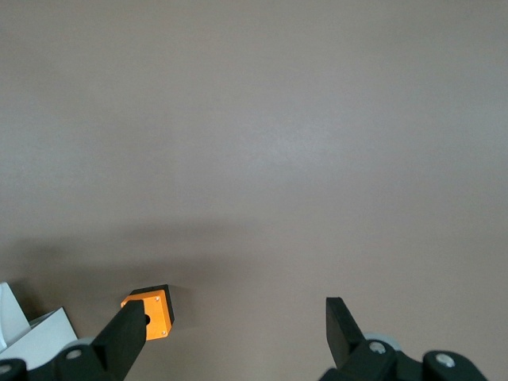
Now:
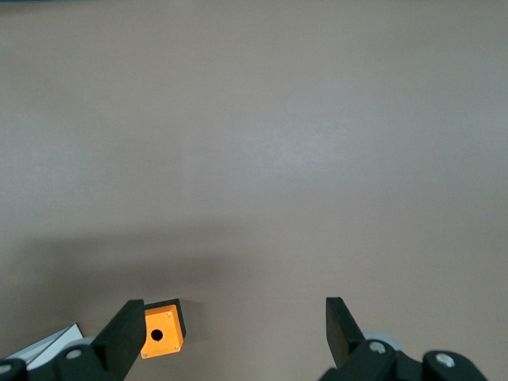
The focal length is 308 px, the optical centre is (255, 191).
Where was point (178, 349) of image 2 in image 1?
[165, 335]
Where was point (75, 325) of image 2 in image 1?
[61, 309]
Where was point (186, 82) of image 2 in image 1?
[181, 66]
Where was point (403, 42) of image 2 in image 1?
[400, 33]
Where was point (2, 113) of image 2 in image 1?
out of view
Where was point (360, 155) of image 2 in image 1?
[354, 144]
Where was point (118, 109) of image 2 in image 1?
[111, 91]
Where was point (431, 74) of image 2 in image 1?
[427, 66]
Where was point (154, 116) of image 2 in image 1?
[147, 98]
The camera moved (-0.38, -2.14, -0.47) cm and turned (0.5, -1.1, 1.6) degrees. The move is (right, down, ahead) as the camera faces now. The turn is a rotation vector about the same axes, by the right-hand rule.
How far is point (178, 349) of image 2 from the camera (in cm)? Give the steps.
In image 1: (165, 335)
Lens distortion: small
Without the rotation = (165, 335) rotated by (-0.5, 1.1, -1.6) degrees = (175, 340)
Disparity in y = 340 - 349 = -9 px, too small to triangulate
Depth ≈ 56.6 cm
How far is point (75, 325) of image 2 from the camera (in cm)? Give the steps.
In image 1: (61, 309)
Lens distortion: small
Without the rotation = (61, 309) rotated by (-0.5, 1.1, -1.6) degrees = (72, 316)
Disparity in y = 316 - 325 = -9 px, too small to triangulate
Depth ≈ 61.1 cm
